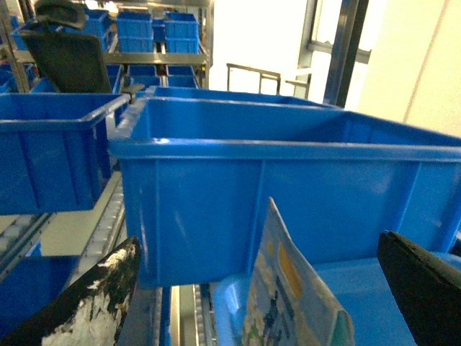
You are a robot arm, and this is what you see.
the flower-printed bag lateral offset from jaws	right 26 mm
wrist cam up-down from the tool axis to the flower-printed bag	down 93 mm
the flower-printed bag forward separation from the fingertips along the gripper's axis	41 mm
